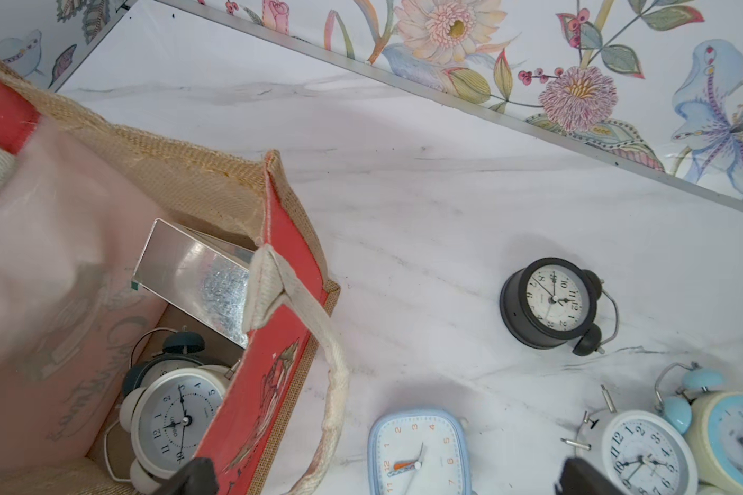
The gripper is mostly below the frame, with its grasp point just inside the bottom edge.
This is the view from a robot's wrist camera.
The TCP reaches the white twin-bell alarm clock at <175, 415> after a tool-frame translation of 16.0 cm left, 11.9 cm down and 13.4 cm forward.
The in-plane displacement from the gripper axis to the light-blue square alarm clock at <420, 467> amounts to 3.1 cm right and 20.1 cm down.
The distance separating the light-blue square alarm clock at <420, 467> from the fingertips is 25.6 cm.
